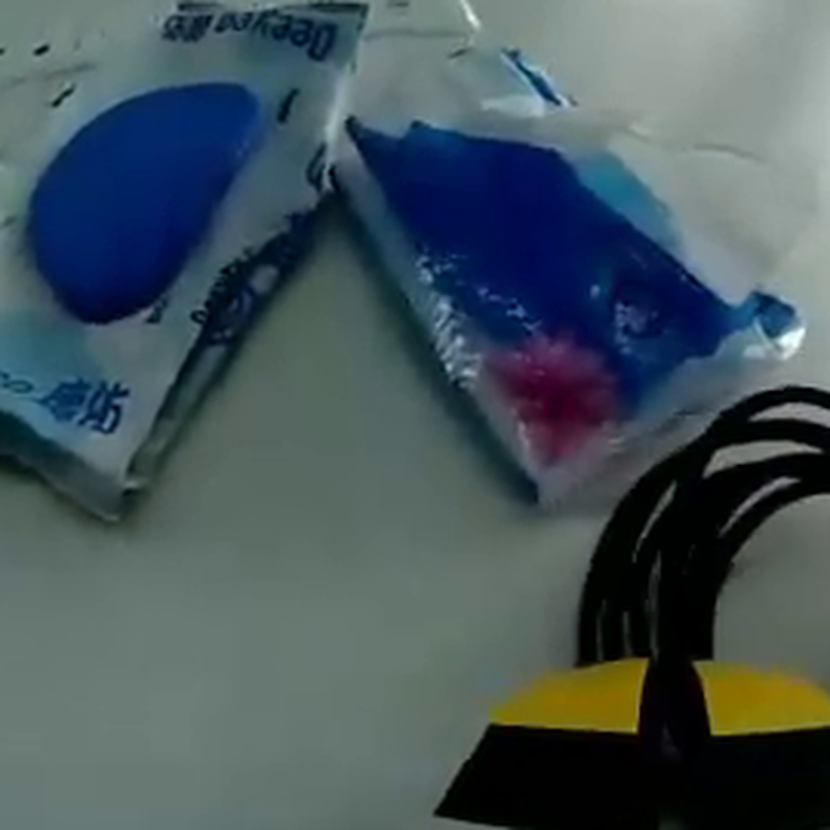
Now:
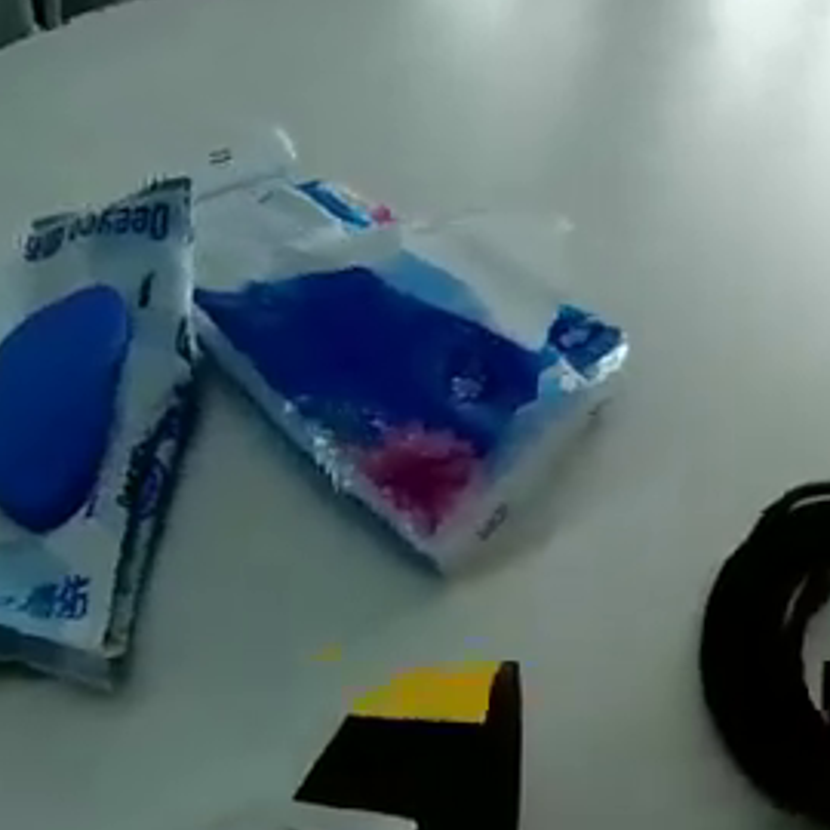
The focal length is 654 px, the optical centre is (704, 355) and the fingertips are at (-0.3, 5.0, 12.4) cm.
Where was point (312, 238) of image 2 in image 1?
[507, 104]
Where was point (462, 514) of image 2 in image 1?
[588, 451]
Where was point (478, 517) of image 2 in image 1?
[600, 458]
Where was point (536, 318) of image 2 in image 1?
[736, 270]
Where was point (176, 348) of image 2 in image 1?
[306, 174]
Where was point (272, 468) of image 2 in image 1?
[372, 330]
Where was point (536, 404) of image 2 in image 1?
[710, 361]
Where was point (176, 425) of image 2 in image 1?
[284, 254]
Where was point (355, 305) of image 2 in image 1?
[534, 189]
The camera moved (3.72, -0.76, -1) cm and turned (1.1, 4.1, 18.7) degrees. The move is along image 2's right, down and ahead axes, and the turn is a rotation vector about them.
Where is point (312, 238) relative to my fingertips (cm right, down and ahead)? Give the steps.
Same point in image 1: (507, 104)
Lens distortion: too large to triangulate
Depth by eye ≈ 21.2 cm
Right of the camera ≈ -14.8 cm
Down from the camera ≈ -4.4 cm
From the fingertips = (right, down, depth) - fingertips = (-14.8, -4.4, 21.2) - (-0.3, 5.0, 12.4) = (-14.5, -9.4, 8.8) cm
If I closed now, would that point be between the fingertips? no
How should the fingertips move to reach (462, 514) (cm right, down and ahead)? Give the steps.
Same point in image 1: (588, 451)
Lens distortion: too large to triangulate
Depth by eye ≈ 17.6 cm
Right of the camera ≈ -7.0 cm
Down from the camera ≈ 4.6 cm
From the fingertips = (right, down, depth) - fingertips = (-7.0, 4.6, 17.6) - (-0.3, 5.0, 12.4) = (-6.7, -0.4, 5.2) cm
If I closed now, would that point be between the fingertips? no
